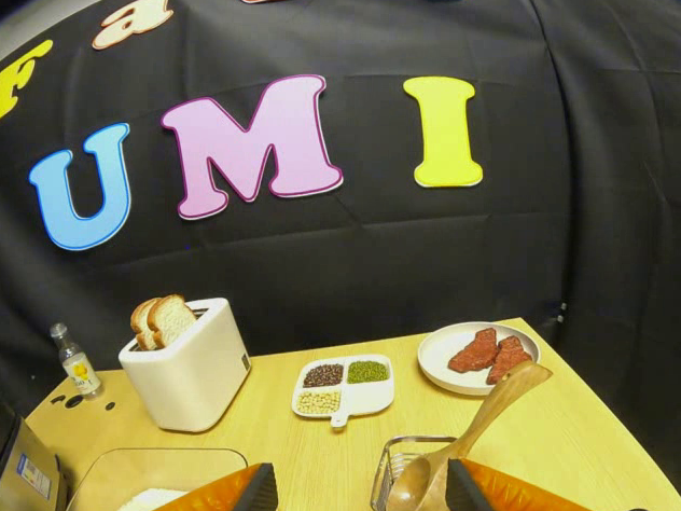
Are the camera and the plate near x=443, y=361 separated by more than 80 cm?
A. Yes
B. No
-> B
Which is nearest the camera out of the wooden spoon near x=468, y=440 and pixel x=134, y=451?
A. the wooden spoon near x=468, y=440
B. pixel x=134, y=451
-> A
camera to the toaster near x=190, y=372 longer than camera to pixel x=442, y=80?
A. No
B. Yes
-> A
